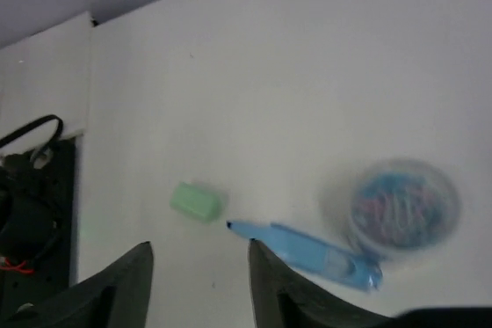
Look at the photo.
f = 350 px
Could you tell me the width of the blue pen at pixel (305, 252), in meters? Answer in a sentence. Edge to edge, the blue pen at pixel (305, 252) spans 0.024 meters.
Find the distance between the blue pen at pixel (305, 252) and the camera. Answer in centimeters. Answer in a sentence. From the lens, the blue pen at pixel (305, 252) is about 24.8 centimeters away.
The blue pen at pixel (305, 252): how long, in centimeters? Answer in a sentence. At full length, the blue pen at pixel (305, 252) measures close to 12.0 centimeters.
